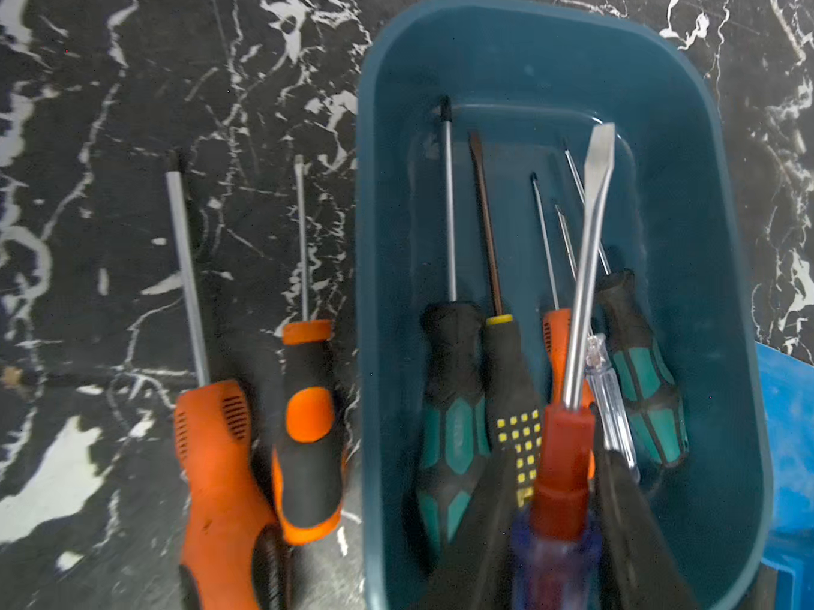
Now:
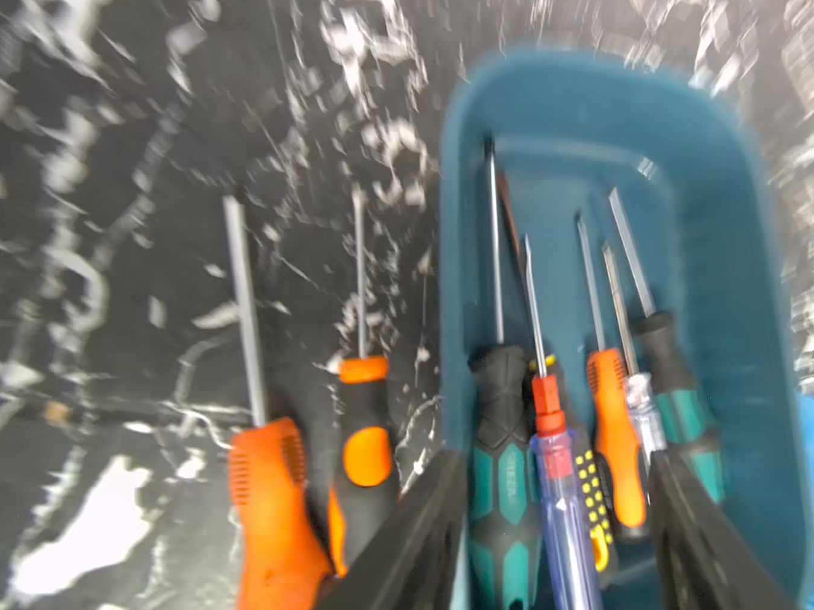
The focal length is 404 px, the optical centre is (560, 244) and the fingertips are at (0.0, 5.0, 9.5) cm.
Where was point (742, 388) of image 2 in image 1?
[702, 345]
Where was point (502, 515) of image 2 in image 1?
[448, 466]
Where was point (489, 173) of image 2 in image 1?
[445, 137]
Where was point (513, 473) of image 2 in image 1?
[461, 426]
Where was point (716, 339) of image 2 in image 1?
[678, 297]
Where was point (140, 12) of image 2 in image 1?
out of view
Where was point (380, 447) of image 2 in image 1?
[321, 406]
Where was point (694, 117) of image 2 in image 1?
[642, 56]
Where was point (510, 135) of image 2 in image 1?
[459, 95]
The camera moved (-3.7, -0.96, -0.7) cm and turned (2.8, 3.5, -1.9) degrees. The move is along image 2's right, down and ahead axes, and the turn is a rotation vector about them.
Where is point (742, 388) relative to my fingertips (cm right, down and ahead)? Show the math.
Match in image 1: (702, 345)
Lens distortion: small
Corrected for the turn = (702, 345) rotated by (-2.8, -3.5, 1.9) degrees = (673, 368)
Parallax in x = 673 - 742 = -69 px
Pixels from centre = 673 - 560 = 113 px
Depth = (focal length × move right - pixels from centre × move ahead) / parallax = (404 × (-3.7) - 113 × (-0.7)) / (-69) = (-1494.8 - (-79.1)) / (-69) = -1415.7 / (-69) = 20.5 cm
Right of the camera ≈ 9.2 cm
Down from the camera ≈ 6.9 cm
Offset = (right, down, depth) - fingertips = (9.2, 6.9, 20.5) - (0.0, 5.0, 9.5) = (9.2, 1.9, 11.0) cm
Between the fingers? no
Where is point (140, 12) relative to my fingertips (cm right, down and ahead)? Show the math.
Match in image 1: out of view, so can't triangulate
Depth ≈ 17.2 cm
Right of the camera ≈ -18.0 cm
Down from the camera ≈ -9.3 cm
Offset = (right, down, depth) - fingertips = (-18.0, -9.3, 17.2) - (0.0, 5.0, 9.5) = (-18.0, -14.3, 7.7) cm
Between the fingers? no
